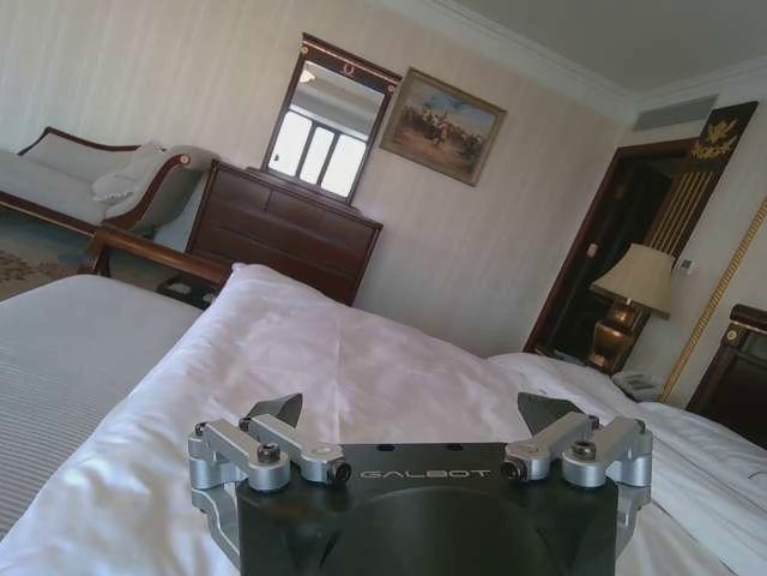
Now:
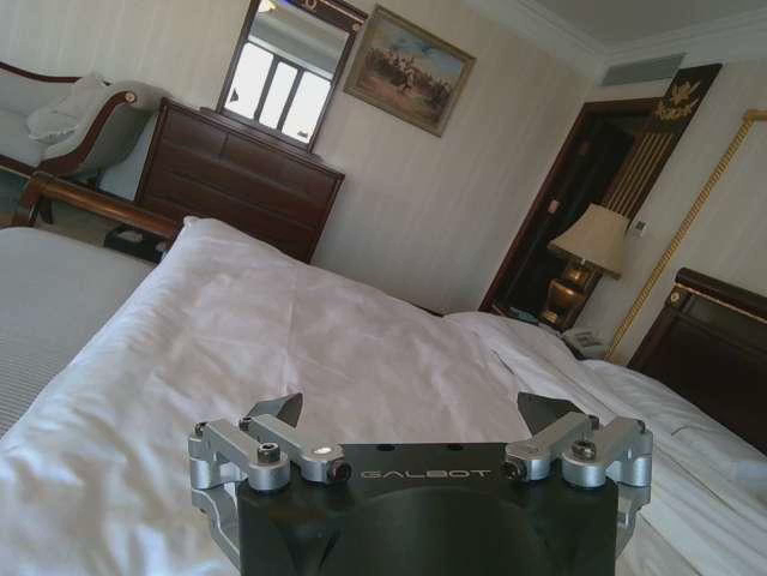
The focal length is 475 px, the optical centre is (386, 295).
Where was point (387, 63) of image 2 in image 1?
[421, 119]
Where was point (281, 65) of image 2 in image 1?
[319, 130]
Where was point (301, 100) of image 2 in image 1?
[338, 159]
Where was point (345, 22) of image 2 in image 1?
[381, 84]
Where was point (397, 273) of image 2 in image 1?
[436, 320]
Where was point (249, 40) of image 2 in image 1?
[291, 108]
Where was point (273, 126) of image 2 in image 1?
[313, 182]
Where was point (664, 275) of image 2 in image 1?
[718, 313]
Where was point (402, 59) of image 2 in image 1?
[435, 115]
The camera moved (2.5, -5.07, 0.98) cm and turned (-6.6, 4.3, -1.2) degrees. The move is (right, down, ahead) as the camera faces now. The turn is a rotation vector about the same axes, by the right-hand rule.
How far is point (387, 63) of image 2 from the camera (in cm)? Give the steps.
Match in image 1: (421, 119)
Lens distortion: small
With the camera's turn undone = (421, 119) rotated by (6.6, -4.3, 1.2) degrees = (391, 55)
Disparity in y = 55 − 63 = -8 px, too small to triangulate
Depth ≈ 326.6 cm
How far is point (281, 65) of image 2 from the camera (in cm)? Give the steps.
Match in image 1: (319, 130)
Lens distortion: small
With the camera's turn undone = (319, 130) rotated by (6.6, -4.3, 1.2) degrees = (282, 61)
Disparity in y = 61 − 65 = -4 px, too small to triangulate
Depth ≈ 313.1 cm
